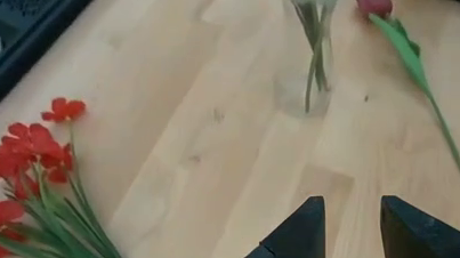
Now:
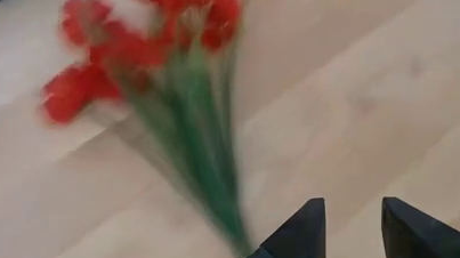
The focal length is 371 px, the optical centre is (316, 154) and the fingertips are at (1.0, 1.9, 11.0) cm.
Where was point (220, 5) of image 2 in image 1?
[51, 152]
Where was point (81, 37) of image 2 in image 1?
out of view
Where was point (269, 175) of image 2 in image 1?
[147, 243]
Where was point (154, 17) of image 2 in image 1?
[4, 186]
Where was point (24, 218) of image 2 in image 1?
out of view
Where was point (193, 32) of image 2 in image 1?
[39, 179]
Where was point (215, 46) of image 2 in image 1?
[63, 179]
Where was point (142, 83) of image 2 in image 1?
[18, 234]
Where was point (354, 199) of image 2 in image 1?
[215, 227]
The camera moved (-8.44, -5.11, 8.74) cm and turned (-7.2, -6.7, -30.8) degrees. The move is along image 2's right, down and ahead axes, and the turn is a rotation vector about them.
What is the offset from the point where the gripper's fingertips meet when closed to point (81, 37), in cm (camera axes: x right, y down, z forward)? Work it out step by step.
Same point in image 1: out of view, so can't triangulate
Estimated depth: about 23.0 cm
Right of the camera: about -14.8 cm
Down from the camera: about -7.4 cm
Offset = (right, down, depth) - fingertips = (-14.8, -7.4, 23.0) - (1.0, 1.9, 11.0) = (-15.8, -9.3, 12.0) cm
If I closed now, would that point be between the fingertips? no
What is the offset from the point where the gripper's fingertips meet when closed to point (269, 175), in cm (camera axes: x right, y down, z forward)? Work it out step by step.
Same point in image 1: (147, 243)
Lens distortion: small
With the camera's turn undone = (147, 243) rotated by (7.2, 6.7, 30.8) degrees = (188, 112)
Parallax in x = 188 - 269 = -81 px
Pixels from centre = 188 - 316 = -128 px
Depth = (focal length * move right - pixels from centre * move ahead) / parallax = (371 * (-8.44) - (-128) * 8.74) / (-81) = (-3131.24 - (-1118.72)) / (-81) = -2012.52 / (-81) = 24.8 cm
Right of the camera = (x - centre x) * depth / focal length = (269 - 316) * 24.8 / 371 = -3.1 cm
Down from the camera = (y - centre y) * depth / focal length = (175 - 154) * 24.8 / 371 = 1.4 cm
Offset = (right, down, depth) - fingertips = (-3.1, 1.4, 24.8) - (1.0, 1.9, 11.0) = (-4.1, -0.5, 13.8) cm
If I closed now, would that point be between the fingertips? no
